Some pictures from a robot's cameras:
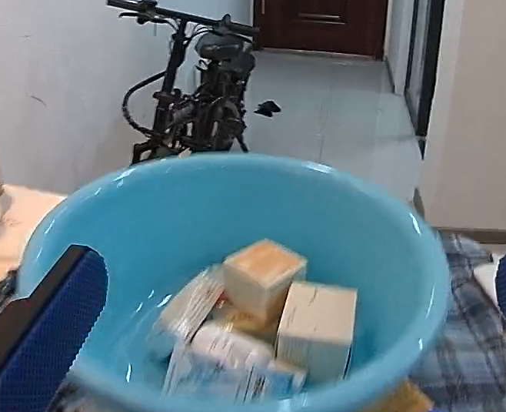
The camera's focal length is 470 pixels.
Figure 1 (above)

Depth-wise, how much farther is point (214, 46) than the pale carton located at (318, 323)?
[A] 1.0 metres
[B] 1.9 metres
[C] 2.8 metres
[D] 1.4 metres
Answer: [D] 1.4 metres
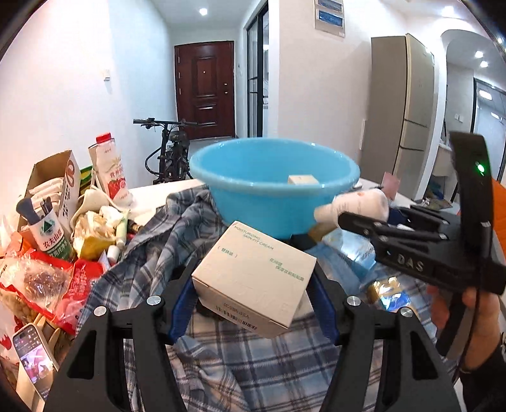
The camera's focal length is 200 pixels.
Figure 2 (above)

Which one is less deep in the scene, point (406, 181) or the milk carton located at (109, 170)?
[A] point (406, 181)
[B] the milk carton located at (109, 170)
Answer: [B] the milk carton located at (109, 170)
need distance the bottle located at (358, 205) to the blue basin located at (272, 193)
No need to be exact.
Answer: 0.1 metres.
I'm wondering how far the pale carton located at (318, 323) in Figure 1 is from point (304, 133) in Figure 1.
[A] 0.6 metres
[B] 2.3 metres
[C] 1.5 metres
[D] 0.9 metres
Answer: [B] 2.3 metres
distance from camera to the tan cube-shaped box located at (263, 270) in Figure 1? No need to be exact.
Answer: 0.4 metres.
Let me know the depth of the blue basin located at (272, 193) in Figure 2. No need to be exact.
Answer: 0.2 metres.
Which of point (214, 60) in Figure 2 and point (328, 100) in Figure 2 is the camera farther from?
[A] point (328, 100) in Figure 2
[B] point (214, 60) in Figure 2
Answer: [B] point (214, 60) in Figure 2
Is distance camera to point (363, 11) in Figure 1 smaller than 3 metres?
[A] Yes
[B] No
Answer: [B] No
